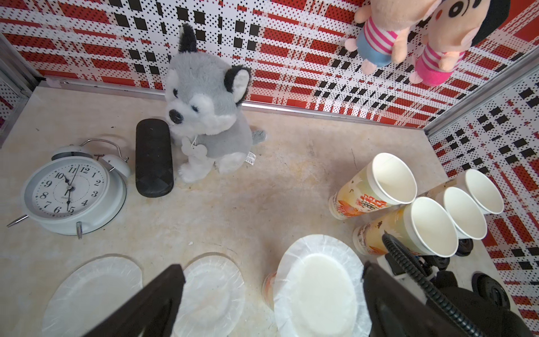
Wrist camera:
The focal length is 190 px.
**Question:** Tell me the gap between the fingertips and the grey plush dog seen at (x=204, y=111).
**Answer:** Distance from the claw tips to the grey plush dog seen at (x=204, y=111) is estimated at 9.1 inches.

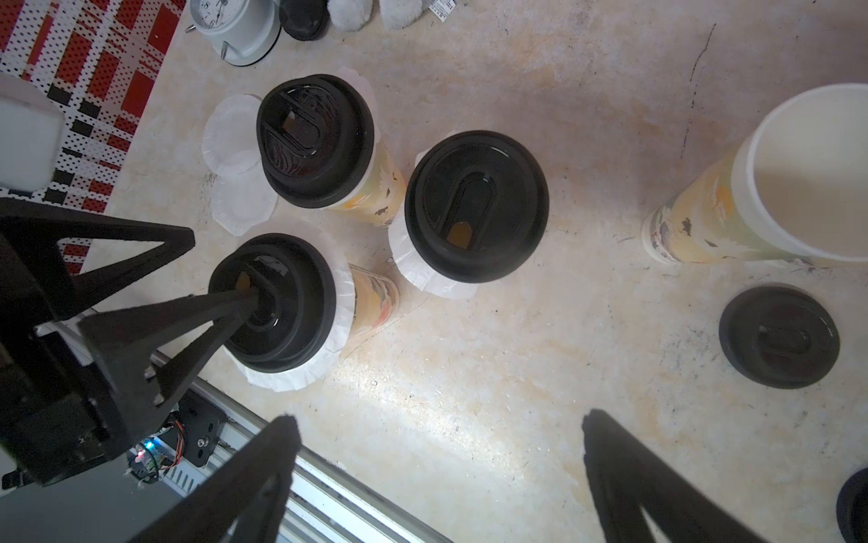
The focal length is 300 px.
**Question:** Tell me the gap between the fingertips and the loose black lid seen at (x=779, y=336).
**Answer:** Distance from the claw tips to the loose black lid seen at (x=779, y=336) is estimated at 14.5 inches.

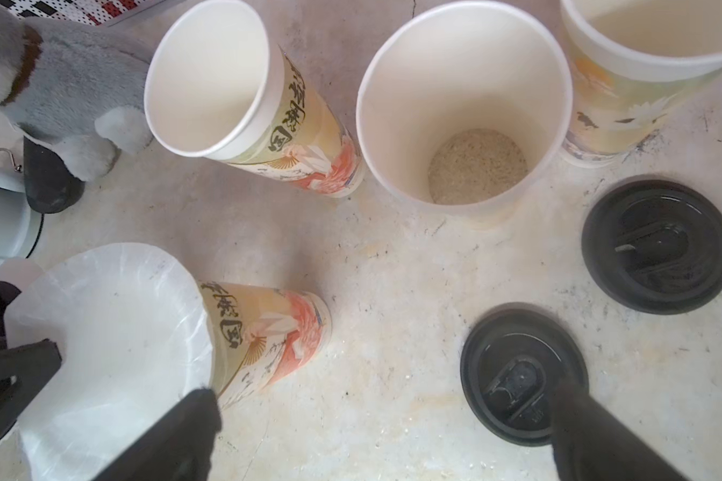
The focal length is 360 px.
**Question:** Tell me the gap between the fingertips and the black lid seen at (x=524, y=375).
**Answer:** Distance from the claw tips to the black lid seen at (x=524, y=375) is estimated at 8.2 inches.

